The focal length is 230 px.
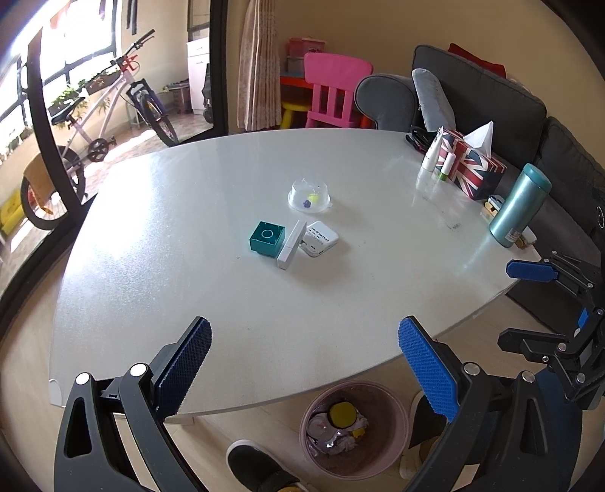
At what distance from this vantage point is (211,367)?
18.1 cm

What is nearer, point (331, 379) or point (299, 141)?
point (331, 379)

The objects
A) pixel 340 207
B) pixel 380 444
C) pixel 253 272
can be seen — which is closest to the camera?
pixel 253 272

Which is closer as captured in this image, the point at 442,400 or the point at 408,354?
the point at 442,400

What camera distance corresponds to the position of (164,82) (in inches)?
65.71

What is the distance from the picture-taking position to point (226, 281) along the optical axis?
9.44 inches

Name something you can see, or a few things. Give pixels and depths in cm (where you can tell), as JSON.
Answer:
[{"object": "pink round bin", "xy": [355, 430], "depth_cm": 46.9}, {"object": "slim white rectangular box", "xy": [290, 244], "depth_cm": 24.9}, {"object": "tall teal metallic bottle", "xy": [518, 206]}, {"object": "Union Jack tissue box", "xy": [475, 167], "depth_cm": 37.2}, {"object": "clear plastic dome-shaped cup", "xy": [309, 193]}, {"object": "small teal box", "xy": [267, 237], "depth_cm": 26.1}]

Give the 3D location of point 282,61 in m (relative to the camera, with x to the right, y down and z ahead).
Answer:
(-0.164, -1.341, 1.182)

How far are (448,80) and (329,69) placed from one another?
2.012ft

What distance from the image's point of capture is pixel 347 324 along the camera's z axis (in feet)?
0.723

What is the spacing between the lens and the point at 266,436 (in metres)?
0.467

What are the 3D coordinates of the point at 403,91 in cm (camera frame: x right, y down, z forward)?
(32.3, -54.7, 57.9)

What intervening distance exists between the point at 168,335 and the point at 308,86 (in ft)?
4.402

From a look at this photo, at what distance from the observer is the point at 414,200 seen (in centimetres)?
37.1

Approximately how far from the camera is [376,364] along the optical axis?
0.196 meters

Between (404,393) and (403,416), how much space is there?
0.246 metres

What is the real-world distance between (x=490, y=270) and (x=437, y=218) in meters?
0.127

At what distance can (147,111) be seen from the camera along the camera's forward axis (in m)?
0.987
